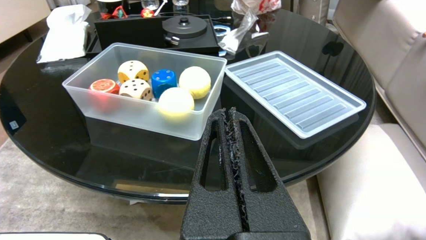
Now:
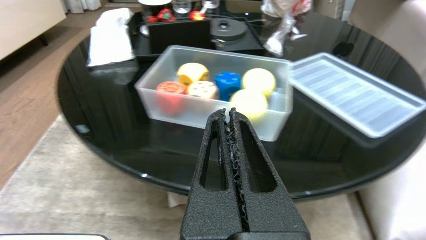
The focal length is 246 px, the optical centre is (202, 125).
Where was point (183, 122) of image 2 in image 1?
[114, 120]
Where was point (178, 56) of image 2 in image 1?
[122, 53]
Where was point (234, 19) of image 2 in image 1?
[197, 17]
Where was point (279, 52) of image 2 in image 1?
[233, 50]
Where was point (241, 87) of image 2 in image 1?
[176, 85]
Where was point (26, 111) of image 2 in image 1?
hidden
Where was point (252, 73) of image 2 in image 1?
[187, 71]
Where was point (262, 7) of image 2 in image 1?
[231, 5]
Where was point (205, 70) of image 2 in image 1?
[144, 68]
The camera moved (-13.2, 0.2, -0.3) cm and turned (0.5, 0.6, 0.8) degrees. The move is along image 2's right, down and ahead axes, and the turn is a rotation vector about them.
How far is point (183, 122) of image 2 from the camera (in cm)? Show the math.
Match in image 1: (114, 120)
Lens distortion: small
Corrected for the turn = (114, 120) rotated by (-0.5, -0.6, -0.8) degrees = (111, 123)
Disparity in x = 111 − 183 = -72 px
Pixels from centre = 111 − 202 = -91 px
Depth = (focal length × move right − pixels from centre × move ahead) / disparity = (246 × (-13.2) − (-91) × (-0.3)) / (-72) = (-3247.2 − 27.3) / (-72) = -3274.5 / (-72) = 45.5 cm
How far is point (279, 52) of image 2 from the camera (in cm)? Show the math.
Match in image 1: (233, 50)
Lens distortion: small
Corrected for the turn = (233, 50) rotated by (-0.5, -0.6, -0.8) degrees = (229, 52)
Disparity in x = 229 − 279 = -50 px
Pixels from centre = 229 − 202 = 27 px
Depth = (focal length × move right − pixels from centre × move ahead) / disparity = (246 × (-13.2) − 27 × (-0.3)) / (-50) = (-3247.2 − (-8.1)) / (-50) = -3239.1 / (-50) = 64.8 cm
